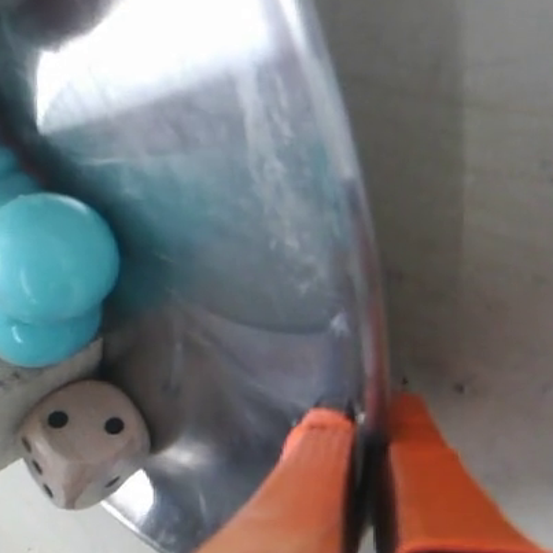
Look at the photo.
[INFO] depth reading for the die: 16.9 cm
[INFO] the die breadth: 3.0 cm
